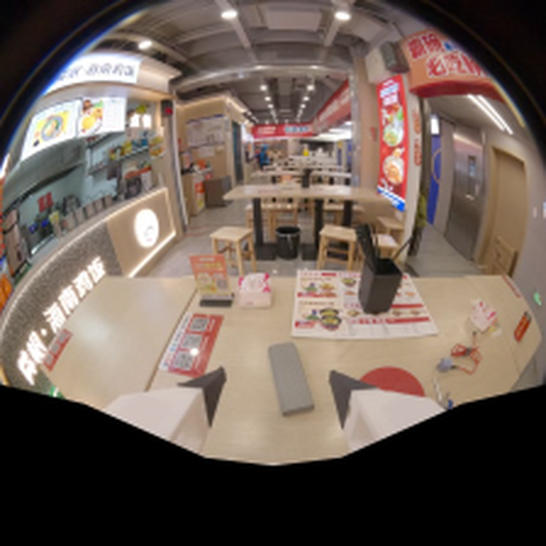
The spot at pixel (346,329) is 0.000 m above the work surface.
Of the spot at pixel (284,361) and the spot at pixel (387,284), the spot at pixel (387,284) is higher.
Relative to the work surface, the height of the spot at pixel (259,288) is 0.053 m.
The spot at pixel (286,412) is 0.018 m above the work surface.
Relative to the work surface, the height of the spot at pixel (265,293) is 0.046 m.
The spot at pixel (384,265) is 0.111 m above the work surface.
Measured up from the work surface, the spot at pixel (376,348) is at 0.000 m.
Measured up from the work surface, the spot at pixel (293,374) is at 0.025 m.
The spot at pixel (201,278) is 0.079 m above the work surface.
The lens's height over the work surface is 0.393 m.
